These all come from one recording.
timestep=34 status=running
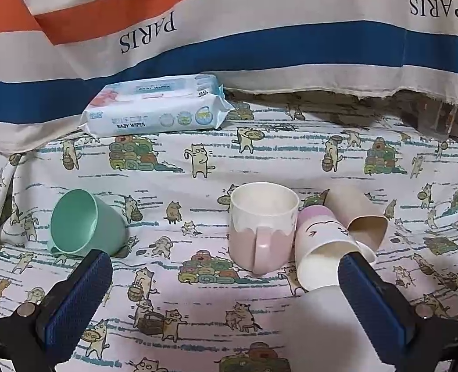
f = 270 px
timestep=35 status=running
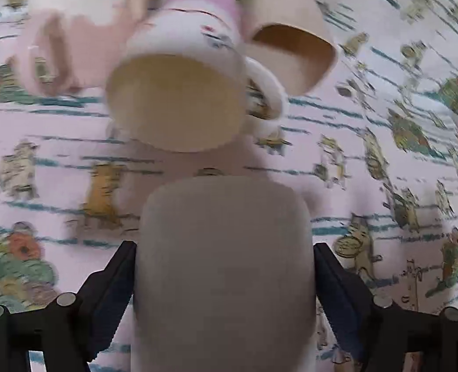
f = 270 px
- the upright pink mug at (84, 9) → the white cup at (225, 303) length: 0.153 meters
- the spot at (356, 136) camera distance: 0.219 meters
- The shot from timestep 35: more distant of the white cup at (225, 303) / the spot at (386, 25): The spot at (386, 25)
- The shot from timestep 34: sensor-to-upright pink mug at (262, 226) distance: 0.289 meters
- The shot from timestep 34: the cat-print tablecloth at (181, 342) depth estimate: 0.232 meters
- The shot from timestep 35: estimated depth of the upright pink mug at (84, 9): 0.105 meters
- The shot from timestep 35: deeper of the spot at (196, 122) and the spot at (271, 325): The spot at (196, 122)
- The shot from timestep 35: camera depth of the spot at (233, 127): 0.146 meters
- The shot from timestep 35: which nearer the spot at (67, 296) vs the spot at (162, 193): The spot at (67, 296)
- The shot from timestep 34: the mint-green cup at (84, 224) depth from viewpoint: 0.354 meters
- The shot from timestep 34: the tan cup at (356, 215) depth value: 0.328 meters
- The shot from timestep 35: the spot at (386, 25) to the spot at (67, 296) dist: 0.360 meters
